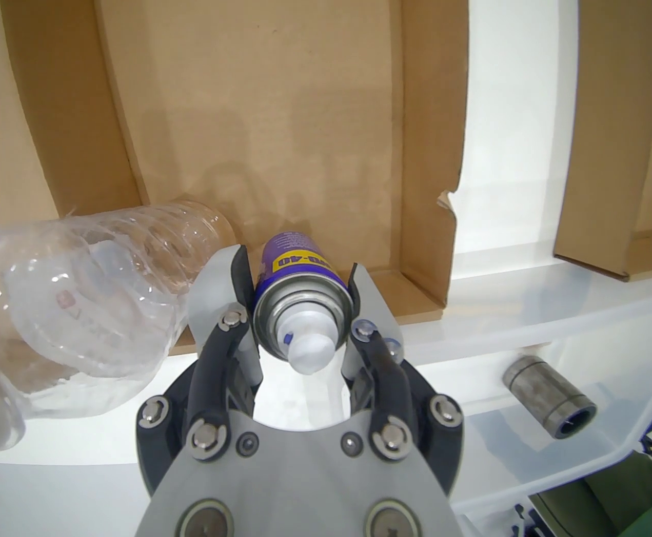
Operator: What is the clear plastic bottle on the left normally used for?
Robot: Holding liquids
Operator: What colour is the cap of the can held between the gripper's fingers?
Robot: The cap of the can is white.
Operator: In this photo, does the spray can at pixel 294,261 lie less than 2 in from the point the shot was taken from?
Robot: no
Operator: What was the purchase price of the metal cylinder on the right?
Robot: The price of the metal cylinder cannot be determined from the photo.
